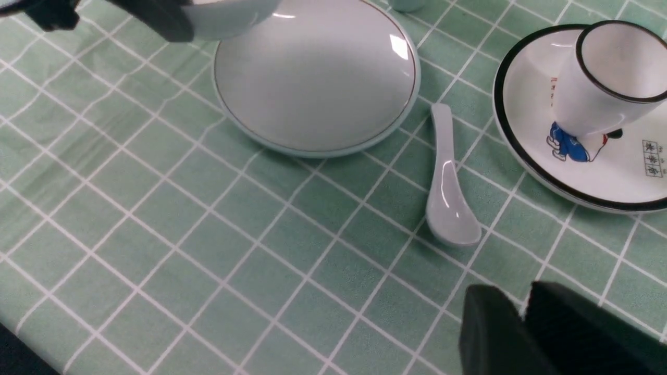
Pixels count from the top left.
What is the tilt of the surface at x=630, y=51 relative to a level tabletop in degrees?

22°

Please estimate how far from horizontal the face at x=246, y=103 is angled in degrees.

13°

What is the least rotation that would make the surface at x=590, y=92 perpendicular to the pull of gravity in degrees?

79°

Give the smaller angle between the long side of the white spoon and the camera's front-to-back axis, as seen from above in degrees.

8°

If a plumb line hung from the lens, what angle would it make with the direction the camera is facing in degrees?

25°

